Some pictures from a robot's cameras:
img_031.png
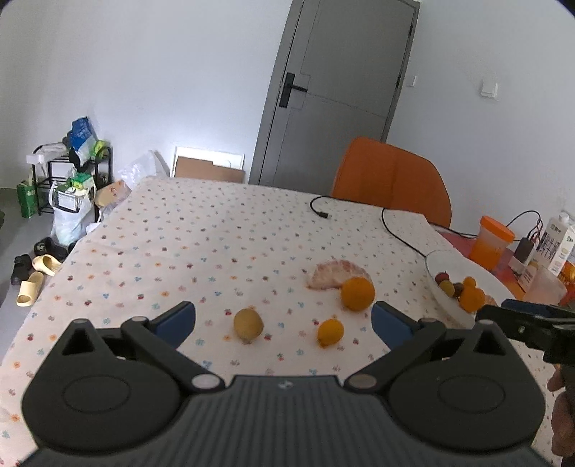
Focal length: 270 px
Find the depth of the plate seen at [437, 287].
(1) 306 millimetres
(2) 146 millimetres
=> (1)
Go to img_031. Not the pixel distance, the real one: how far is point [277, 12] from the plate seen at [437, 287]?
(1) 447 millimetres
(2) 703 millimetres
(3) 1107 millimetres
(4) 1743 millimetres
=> (4)
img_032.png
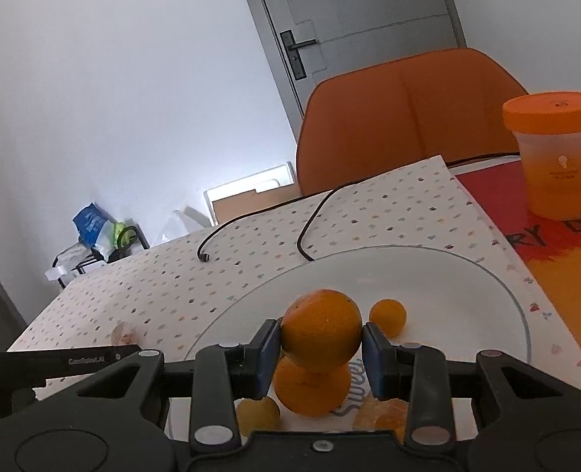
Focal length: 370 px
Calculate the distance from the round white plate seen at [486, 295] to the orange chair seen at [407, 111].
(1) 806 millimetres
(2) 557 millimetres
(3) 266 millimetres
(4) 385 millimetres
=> (2)
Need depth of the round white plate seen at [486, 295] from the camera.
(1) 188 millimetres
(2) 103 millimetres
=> (1)
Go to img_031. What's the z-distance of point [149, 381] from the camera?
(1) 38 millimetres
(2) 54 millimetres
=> (2)
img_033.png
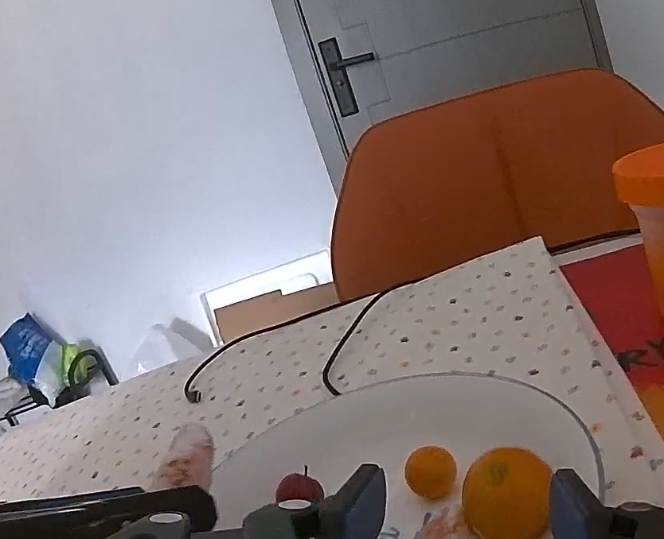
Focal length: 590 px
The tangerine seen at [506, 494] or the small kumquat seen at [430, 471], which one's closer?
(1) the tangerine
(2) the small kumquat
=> (1)
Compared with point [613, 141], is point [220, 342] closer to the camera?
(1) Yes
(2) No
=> (2)
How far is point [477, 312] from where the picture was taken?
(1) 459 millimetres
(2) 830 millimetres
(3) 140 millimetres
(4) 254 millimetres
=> (1)
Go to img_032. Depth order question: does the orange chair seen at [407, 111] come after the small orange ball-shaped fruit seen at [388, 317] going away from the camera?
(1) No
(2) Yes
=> (2)
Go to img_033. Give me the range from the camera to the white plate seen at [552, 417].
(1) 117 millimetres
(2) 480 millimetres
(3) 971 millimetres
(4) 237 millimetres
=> (4)
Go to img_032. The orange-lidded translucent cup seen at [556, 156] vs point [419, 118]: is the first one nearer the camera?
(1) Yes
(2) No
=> (1)
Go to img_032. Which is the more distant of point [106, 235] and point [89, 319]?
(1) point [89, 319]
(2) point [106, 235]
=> (2)
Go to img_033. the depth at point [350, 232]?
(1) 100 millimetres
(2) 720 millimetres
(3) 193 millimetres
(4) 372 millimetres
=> (2)
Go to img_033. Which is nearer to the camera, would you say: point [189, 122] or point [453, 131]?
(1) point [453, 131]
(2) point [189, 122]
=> (1)
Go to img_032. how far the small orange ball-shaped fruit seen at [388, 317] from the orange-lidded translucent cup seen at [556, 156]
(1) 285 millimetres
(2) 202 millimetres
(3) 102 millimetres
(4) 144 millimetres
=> (2)
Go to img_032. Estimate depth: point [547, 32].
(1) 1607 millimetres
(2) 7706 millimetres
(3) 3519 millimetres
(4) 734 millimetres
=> (4)
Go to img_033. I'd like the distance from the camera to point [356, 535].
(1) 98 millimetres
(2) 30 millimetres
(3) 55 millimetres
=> (1)
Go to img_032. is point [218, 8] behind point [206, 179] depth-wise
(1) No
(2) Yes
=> (1)
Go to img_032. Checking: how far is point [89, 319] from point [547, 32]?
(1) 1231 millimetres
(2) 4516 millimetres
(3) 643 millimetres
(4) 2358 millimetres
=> (1)
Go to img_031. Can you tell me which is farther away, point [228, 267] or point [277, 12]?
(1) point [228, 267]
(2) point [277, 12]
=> (2)
